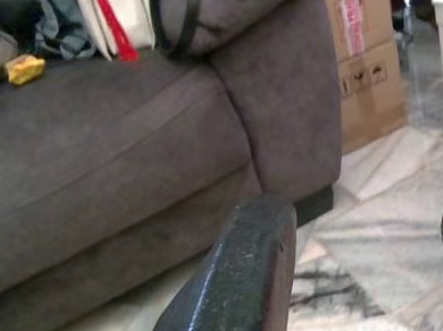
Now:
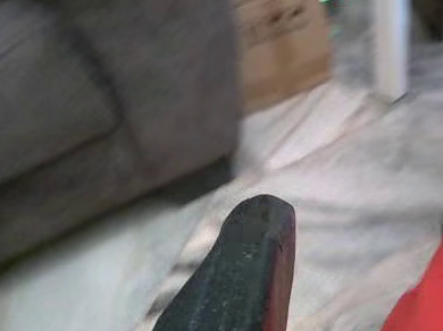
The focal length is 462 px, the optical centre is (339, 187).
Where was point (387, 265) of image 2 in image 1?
out of view
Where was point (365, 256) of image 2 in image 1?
out of view
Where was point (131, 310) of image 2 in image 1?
hidden
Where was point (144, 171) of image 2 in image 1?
hidden
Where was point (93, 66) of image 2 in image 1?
[239, 115]
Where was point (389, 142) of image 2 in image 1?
out of view
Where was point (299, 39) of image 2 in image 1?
[379, 91]
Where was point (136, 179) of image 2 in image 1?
hidden
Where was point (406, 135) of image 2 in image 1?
out of view
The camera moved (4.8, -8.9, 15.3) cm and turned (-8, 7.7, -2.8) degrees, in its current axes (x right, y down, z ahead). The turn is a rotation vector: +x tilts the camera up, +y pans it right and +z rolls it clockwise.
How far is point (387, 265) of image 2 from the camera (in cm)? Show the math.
Match in image 1: out of view, so can't triangulate
Depth by eye ≈ 71.2 cm
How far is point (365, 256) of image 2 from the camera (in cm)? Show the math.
Match in image 1: out of view, so can't triangulate
Depth by eye ≈ 72.8 cm
